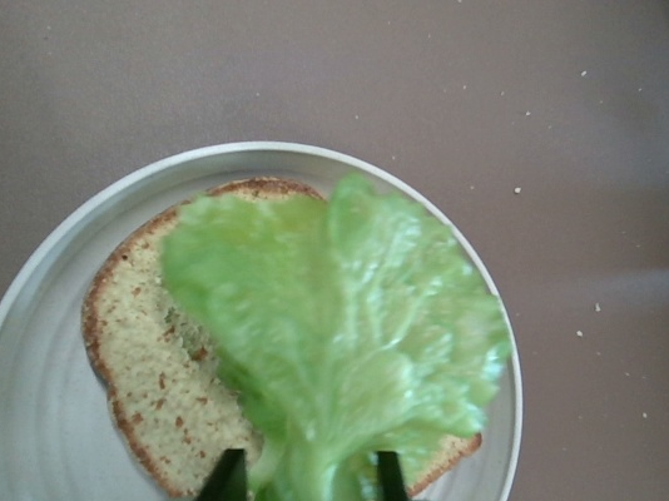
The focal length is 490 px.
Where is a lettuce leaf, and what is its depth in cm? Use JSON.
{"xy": [348, 313], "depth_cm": 13.9}
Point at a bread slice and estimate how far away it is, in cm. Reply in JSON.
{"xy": [176, 416], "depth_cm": 16.4}
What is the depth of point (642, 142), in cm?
28.3
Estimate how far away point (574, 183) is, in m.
0.263
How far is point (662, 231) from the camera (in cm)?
28.4
